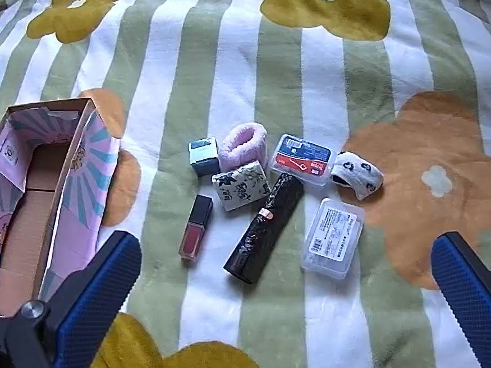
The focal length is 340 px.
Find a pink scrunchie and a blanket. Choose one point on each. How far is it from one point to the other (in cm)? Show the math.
Pink scrunchie: at (244, 142), depth: about 44.7 cm
Blanket: at (447, 79), depth: about 47.7 cm
Offset across the image: about 31.4 cm
Depth offset = 47.7 - 44.7 = 3.0 cm
Distance = sqrt(offset across the image^2 + depth offset^2) = sqrt(31.4^2 + 3.0^2) = 31.5 cm
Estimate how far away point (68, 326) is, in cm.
6.3
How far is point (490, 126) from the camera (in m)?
0.461
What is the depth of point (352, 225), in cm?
38.8
